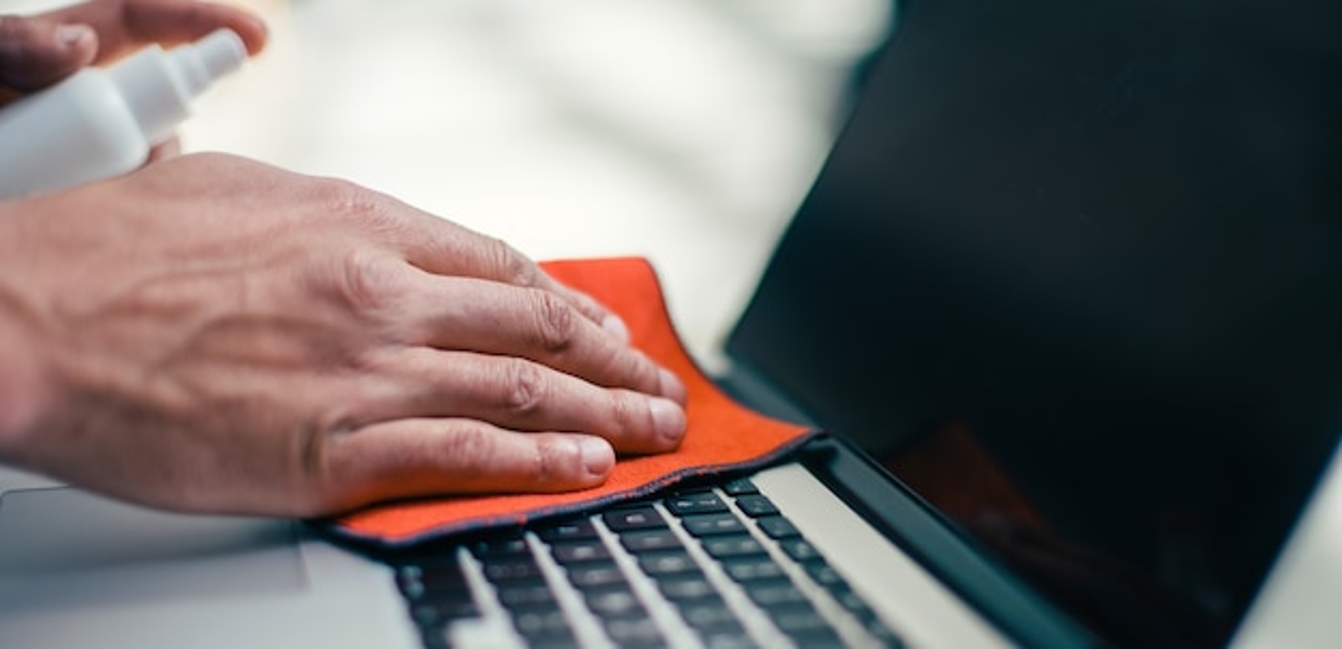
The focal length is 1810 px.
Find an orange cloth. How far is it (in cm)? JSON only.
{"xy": [629, 476], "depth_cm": 45.2}
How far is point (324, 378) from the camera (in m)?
0.425
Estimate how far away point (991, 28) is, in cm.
50.4
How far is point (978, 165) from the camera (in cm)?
49.4
